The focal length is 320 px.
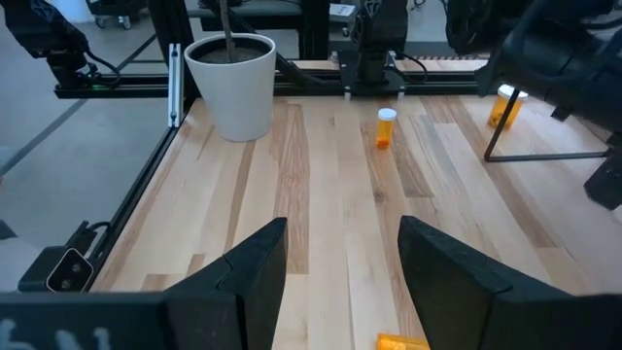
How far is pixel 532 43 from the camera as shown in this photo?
25.2 cm

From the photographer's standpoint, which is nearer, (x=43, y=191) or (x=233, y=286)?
(x=233, y=286)

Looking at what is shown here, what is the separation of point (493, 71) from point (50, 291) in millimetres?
451

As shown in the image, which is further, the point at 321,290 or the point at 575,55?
the point at 321,290

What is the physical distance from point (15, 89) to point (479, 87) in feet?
10.843

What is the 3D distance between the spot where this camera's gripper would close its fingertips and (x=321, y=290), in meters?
0.242

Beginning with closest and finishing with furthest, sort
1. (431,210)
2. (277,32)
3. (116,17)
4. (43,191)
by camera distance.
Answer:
(431,210) < (277,32) < (43,191) < (116,17)

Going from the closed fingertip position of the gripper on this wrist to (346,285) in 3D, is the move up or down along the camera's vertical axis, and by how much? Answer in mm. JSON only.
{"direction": "down", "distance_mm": 97}

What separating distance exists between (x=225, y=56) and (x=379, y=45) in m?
0.273

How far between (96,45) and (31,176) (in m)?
2.261

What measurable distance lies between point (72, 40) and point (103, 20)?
394.4cm

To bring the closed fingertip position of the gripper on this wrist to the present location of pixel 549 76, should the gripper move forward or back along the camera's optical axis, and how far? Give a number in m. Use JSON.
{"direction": "forward", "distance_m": 0.139}

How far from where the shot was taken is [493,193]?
43.0cm

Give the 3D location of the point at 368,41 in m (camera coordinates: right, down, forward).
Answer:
(0.100, -0.241, 0.557)

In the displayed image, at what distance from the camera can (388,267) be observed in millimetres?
348

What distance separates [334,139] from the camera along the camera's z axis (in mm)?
532

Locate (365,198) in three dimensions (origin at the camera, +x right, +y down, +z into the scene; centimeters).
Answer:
(7.2, 3.0, 42.8)

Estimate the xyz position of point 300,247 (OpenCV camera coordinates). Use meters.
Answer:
(-0.014, 0.083, 0.371)

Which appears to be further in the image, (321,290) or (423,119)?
(423,119)

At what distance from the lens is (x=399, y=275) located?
0.341m

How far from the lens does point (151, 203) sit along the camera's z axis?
1.391 ft

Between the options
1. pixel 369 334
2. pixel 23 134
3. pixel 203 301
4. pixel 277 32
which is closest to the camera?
pixel 203 301

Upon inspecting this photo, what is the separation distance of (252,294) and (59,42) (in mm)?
720

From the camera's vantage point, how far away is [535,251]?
36.0 cm

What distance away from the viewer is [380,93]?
2.044 ft

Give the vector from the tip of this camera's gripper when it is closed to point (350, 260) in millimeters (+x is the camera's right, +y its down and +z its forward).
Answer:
(32, 76, 247)

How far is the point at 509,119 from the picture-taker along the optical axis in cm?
53.7
